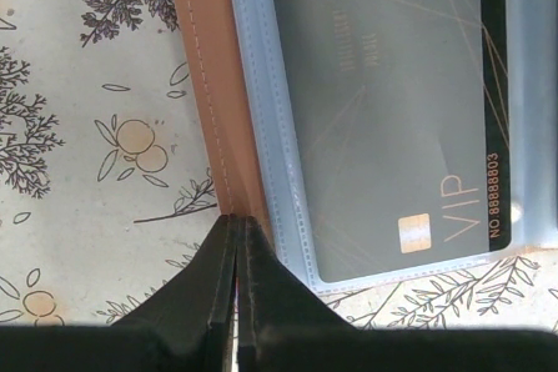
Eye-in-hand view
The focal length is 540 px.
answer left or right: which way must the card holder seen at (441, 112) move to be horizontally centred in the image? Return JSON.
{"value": "left"}
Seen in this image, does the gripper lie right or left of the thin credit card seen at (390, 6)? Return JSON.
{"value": "left"}
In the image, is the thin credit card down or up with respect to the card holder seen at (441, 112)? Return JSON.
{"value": "up"}
